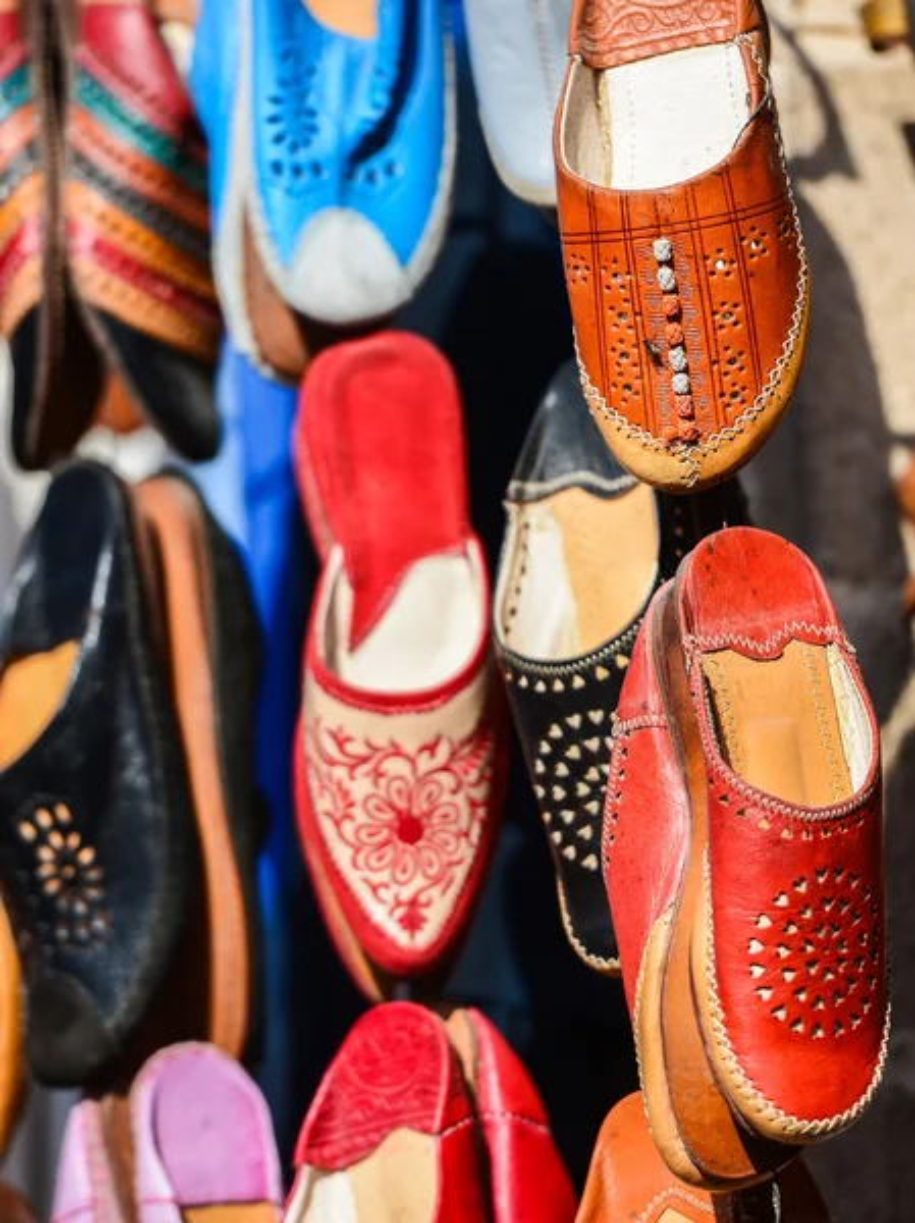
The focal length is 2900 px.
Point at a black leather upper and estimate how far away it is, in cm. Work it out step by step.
Position in the image: (587, 679)
Endpoints: (575, 367), (575, 948)
Apparent span = 948 − 367 = 581 px
Actual span ≈ 24.8 cm
Distance = focal length × actual span / apparent span = 2900 × 24.8 / 581 = 123.8 cm
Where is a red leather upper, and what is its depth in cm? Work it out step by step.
Position in the image: (759, 851)
Endpoints: (702, 545), (808, 1120)
Apparent span = √((808 − 702)² + (1120 − 545)²) = 585 px
Actual span ≈ 21.0 cm
Distance = focal length × actual span / apparent span = 2900 × 21.0 / 585 = 104.1 cm
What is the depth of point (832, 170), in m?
1.48
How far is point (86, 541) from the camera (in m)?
1.41
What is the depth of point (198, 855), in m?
1.40
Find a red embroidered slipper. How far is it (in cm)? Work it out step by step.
Position in the image: (394, 663)
Endpoints: (382, 339), (406, 975)
Apparent span = √((406 − 382)² + (975 − 339)²) = 636 px
Actual span ≈ 30.0 cm
Distance = focal length × actual span / apparent span = 2900 × 30.0 / 636 = 136.8 cm
